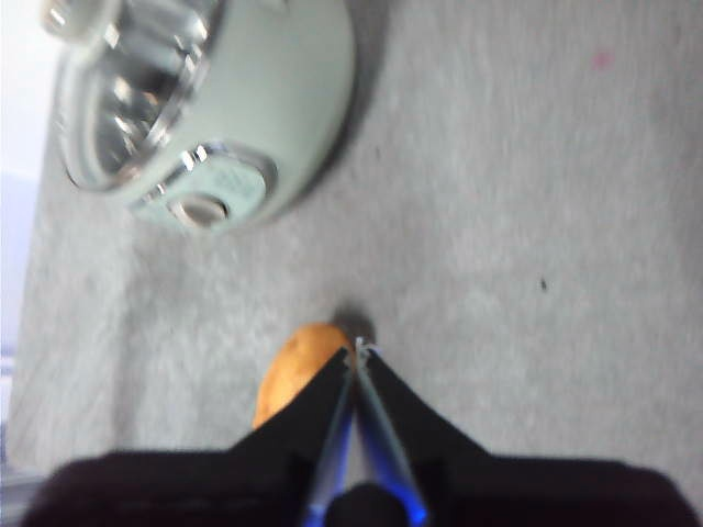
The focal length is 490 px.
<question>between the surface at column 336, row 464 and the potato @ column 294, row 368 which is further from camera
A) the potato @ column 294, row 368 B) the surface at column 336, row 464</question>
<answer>A)</answer>
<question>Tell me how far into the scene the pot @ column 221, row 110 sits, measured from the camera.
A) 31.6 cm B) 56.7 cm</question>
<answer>A)</answer>
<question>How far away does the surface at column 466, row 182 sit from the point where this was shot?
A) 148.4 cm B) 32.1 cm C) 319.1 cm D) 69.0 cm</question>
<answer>B)</answer>
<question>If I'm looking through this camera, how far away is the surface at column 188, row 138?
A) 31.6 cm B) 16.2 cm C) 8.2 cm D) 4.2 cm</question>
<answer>A)</answer>
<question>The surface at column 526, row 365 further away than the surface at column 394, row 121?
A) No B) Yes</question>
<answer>A)</answer>
